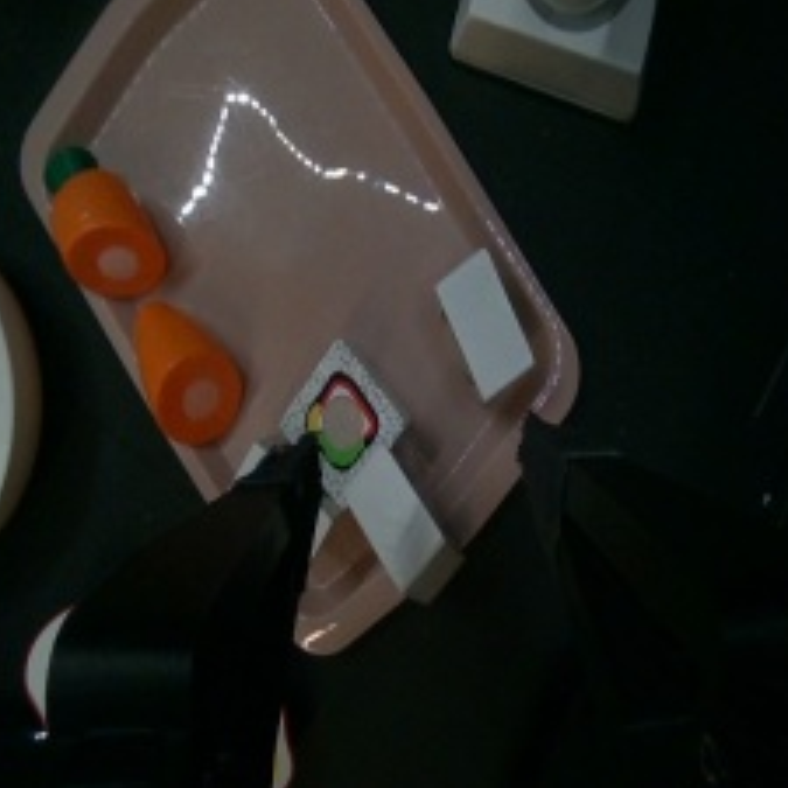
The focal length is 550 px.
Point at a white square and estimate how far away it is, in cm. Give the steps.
Location: (481, 313)
Edges: (458, 337), (513, 313)
Apparent size = √((513 − 458)² + (337 − 313)²) = 60 px
Physical size ≈ 2.0 cm
Depth = focal length × physical size ÷ apparent size = 550 × 2.0 ÷ 60 = 18.3 cm
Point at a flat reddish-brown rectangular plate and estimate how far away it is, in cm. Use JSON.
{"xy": [323, 187], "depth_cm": 23.8}
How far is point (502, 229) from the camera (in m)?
0.218
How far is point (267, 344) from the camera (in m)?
0.240
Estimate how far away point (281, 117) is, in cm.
24.0
